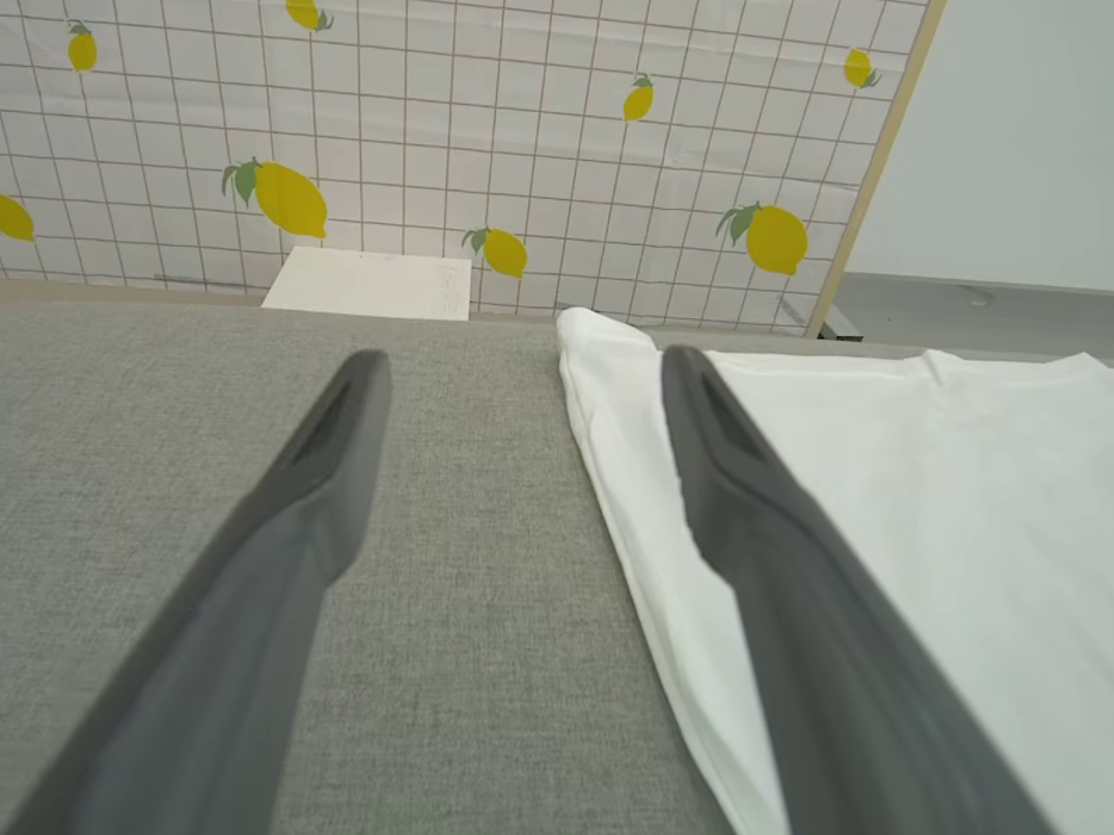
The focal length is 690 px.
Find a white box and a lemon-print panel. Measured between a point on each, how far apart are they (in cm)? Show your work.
White box: pixel (372, 282), depth ≈ 79.8 cm
Lemon-print panel: pixel (304, 52), depth ≈ 72.5 cm
Difference across the image ≈ 24.7 cm
Depth difference = 79.8 - 72.5 = 7.3 cm
Total distance = √(difference across the image² + depth difference²) = √(24.7² + 7.3²) = 25.8 cm
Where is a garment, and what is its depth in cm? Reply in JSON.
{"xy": [1006, 572], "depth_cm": 22.5}
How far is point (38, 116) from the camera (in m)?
0.758
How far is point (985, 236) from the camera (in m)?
1.038
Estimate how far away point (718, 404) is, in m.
0.096
